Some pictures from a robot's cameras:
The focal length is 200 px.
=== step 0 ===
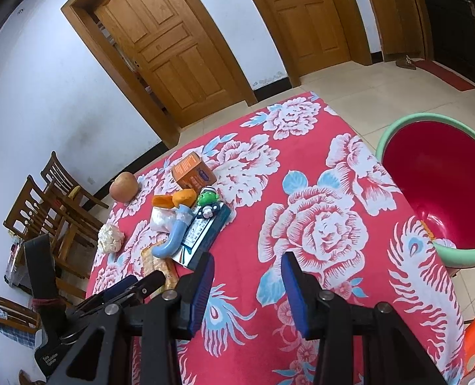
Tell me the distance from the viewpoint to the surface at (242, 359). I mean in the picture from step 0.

134 mm.

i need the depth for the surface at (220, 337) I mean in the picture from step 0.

156 mm.

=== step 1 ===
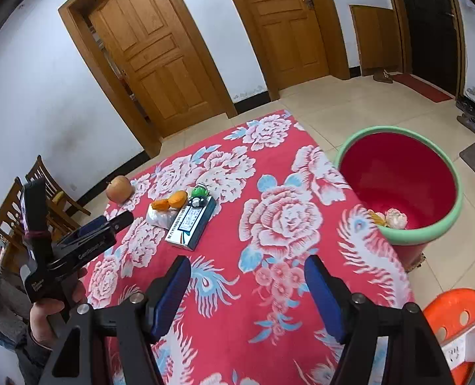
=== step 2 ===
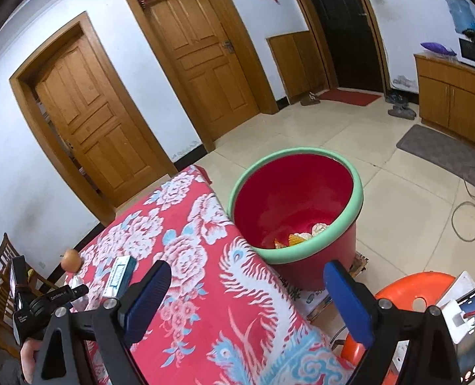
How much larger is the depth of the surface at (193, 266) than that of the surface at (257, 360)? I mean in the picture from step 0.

82 mm.

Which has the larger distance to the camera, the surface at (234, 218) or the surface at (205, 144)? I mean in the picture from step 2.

The surface at (205, 144).

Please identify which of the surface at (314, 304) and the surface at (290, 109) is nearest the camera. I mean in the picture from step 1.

The surface at (314, 304).

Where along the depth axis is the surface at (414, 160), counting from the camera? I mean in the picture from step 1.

290 mm.

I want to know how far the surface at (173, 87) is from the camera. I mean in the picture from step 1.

1772 mm.

